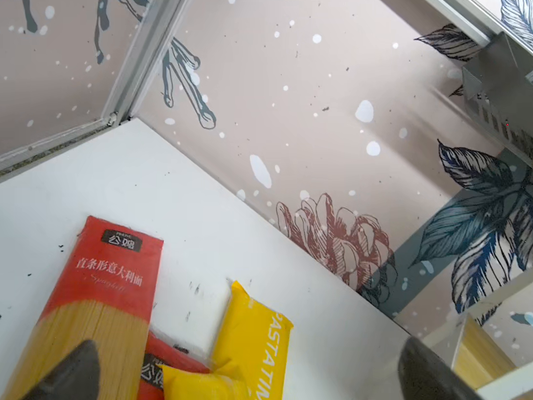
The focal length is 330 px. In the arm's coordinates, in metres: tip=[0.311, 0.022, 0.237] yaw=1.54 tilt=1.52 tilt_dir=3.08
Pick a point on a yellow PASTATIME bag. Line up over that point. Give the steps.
Yellow PASTATIME bag: pixel (258, 335)
Going straight down, the gripper lands: below the picture
Error right in the picture ≈ 0.150 m
Error up in the picture ≈ 0.174 m
Picture right, in the arm's axes = (cos(yaw), sin(yaw)) = (cos(1.54), sin(1.54)) = (0.031, 1.000)
Picture up, in the arm's axes = (-sin(yaw), cos(yaw)) = (-1.000, 0.031)
Move = error right × picture right + error up × picture up = 0.150 × (0.031, 1.000) + 0.174 × (-1.000, 0.031) = (-0.169, 0.155) m
New position = tip + move = (0.311, 0.022) + (-0.169, 0.155) = (0.142, 0.177) m
Distance to move = √((-0.169)² + 0.155²) = 0.229 m
Lined up to begin with (within 0.02 m)? 0.229 ≥ 0.02, so no
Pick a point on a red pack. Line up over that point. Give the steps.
Red pack: pixel (104, 283)
Going straight down, the gripper lands: below the picture
Error right in the picture ≈ -0.026 m
Error up in the picture ≈ 0.152 m
Picture right, in the arm's axes = (cos(yaw), sin(yaw)) = (cos(1.54), sin(1.54)) = (0.031, 1.000)
Picture up, in the arm's axes = (-sin(yaw), cos(yaw)) = (-1.000, 0.031)
Move = error right × picture right + error up × picture up = -0.026 × (0.031, 1.000) + 0.152 × (-1.000, 0.031) = (-0.153, -0.021) m
New position = tip + move = (0.311, 0.022) + (-0.153, -0.021) = (0.158, 0.001) m
Distance to move = √((-0.153)² + (-0.021)²) = 0.154 m
Lined up to begin with (within 0.02 m)? 0.154 ≥ 0.02, so no
